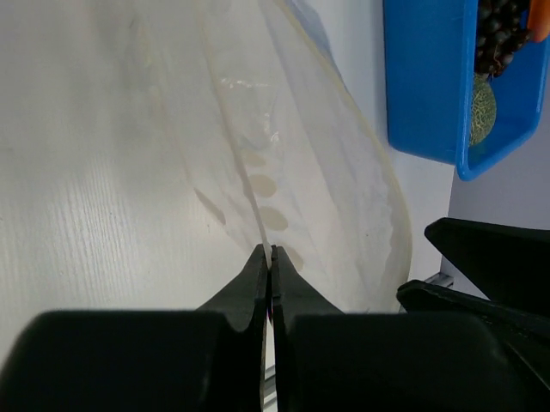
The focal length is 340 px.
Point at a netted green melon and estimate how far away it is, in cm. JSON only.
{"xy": [484, 103], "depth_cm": 42.2}
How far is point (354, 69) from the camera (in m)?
0.432
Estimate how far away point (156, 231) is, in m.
0.306
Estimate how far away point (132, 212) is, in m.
0.288
